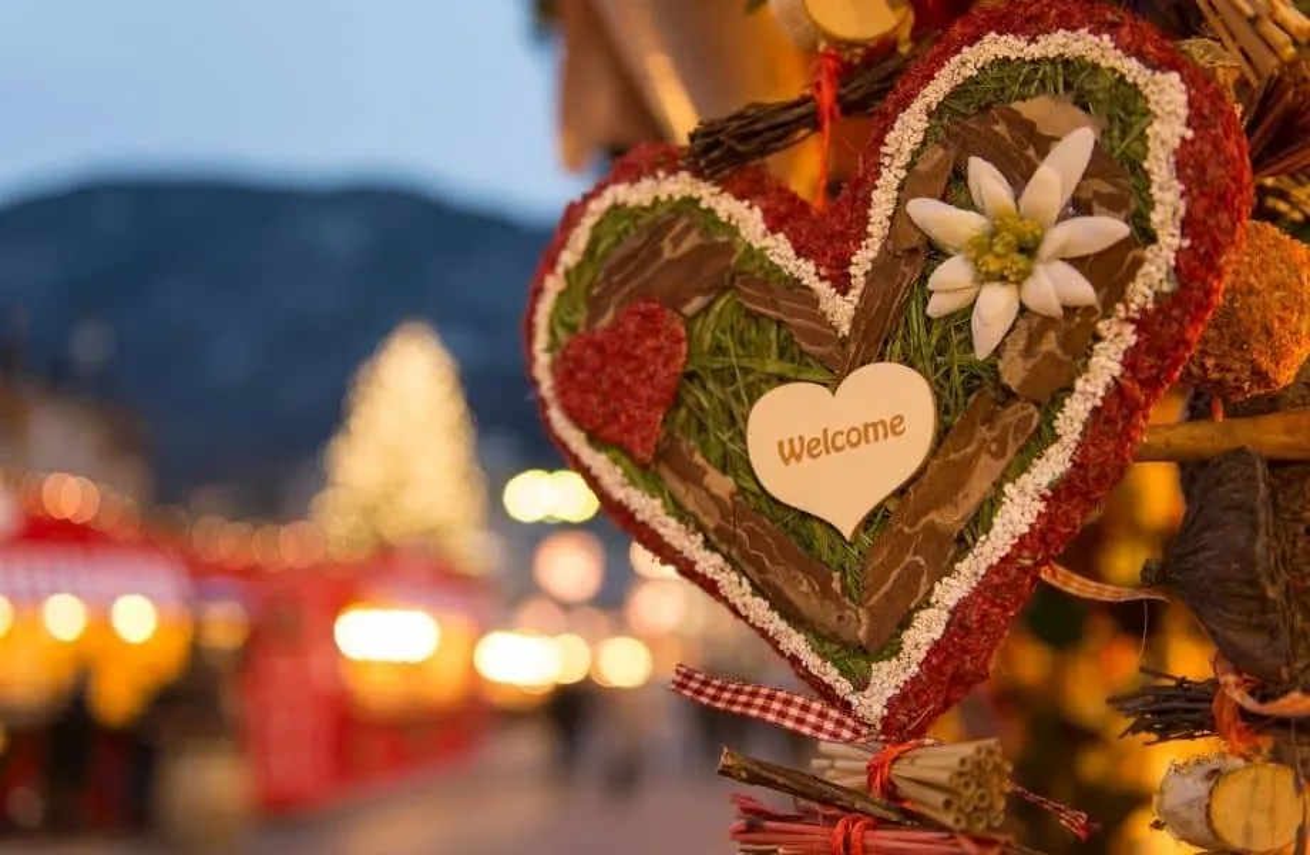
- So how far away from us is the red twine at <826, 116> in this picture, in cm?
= 81.3
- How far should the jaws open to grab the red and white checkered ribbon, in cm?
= 1.1
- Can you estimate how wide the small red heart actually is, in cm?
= 4.2
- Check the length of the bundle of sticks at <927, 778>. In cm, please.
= 5.9
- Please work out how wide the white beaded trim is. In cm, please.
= 21.1
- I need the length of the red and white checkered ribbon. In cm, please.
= 6.7
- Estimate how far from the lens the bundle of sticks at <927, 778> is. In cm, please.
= 70.5
